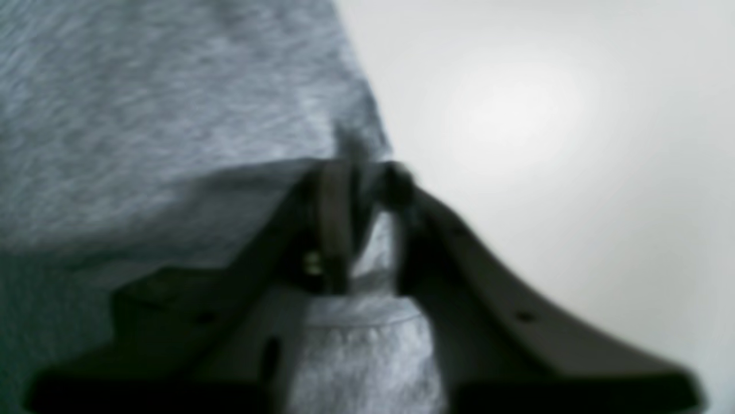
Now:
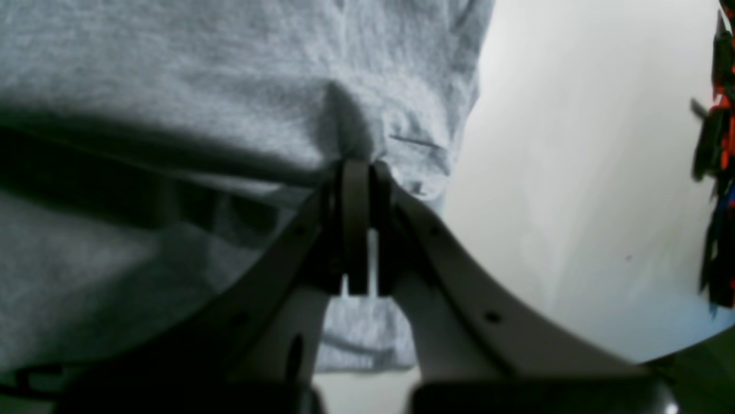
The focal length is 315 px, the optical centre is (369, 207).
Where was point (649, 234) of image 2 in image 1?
out of view
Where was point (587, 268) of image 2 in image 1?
out of view
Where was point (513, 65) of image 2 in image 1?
out of view
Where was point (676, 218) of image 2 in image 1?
out of view
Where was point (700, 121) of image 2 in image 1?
out of view
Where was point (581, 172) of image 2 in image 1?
out of view
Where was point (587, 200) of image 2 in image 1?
out of view
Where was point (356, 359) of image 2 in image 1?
out of view
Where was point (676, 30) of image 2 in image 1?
out of view
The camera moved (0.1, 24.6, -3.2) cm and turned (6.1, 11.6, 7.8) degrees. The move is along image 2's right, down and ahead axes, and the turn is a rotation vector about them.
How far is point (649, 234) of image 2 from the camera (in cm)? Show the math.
Same point in image 1: out of view, so can't triangulate
Depth: about 35.5 cm
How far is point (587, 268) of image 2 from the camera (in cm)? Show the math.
Same point in image 1: out of view, so can't triangulate
Depth: about 30.7 cm
